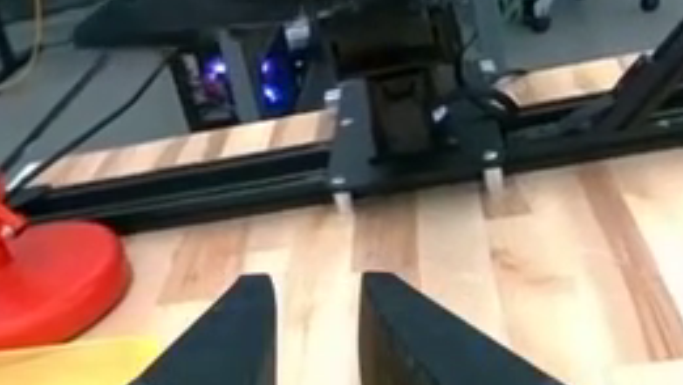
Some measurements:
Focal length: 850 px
Query: distance camera the point at (603, 14)
(Unit: metres) A rough figure will do. Number only.
Result: 3.1
Query: Let me know the depth of the point at (40, 87). (Unit: metres) A rough figure will do. Number only.
Result: 4.0
Query: Depth reading at the point at (268, 153), in metres? A rough figure will do. Number only.
Result: 0.7
